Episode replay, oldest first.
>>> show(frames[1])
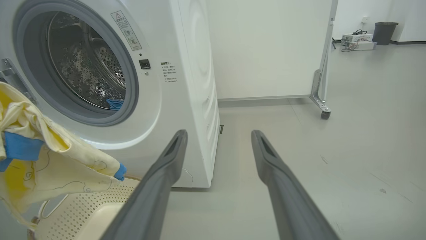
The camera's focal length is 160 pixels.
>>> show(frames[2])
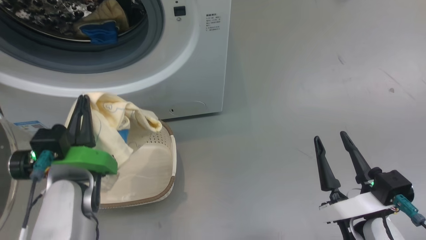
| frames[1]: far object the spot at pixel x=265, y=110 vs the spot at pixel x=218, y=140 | spot at pixel x=265, y=110 |
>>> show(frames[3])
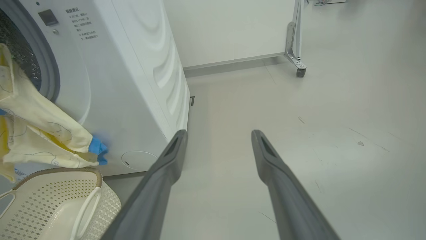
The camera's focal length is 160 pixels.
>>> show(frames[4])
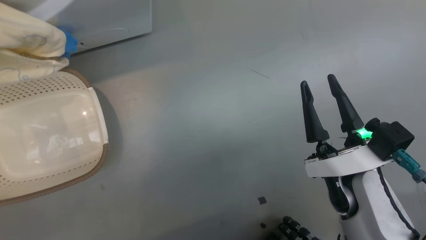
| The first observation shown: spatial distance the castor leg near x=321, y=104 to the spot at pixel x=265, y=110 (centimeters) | 27.0 |
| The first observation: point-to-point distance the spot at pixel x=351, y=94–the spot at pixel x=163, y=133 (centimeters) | 113.3 |
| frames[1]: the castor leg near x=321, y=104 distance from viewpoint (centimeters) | 81.5 |
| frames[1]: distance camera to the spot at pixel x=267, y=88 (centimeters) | 87.6 |
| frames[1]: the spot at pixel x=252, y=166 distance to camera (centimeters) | 59.1 |
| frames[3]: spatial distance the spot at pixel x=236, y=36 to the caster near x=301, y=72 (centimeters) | 33.0 |
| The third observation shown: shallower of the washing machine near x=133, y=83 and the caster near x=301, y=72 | washing machine |
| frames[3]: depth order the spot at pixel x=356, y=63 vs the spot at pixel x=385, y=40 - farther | spot at pixel x=385, y=40 |
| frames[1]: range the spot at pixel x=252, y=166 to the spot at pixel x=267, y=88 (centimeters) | 48.5 |
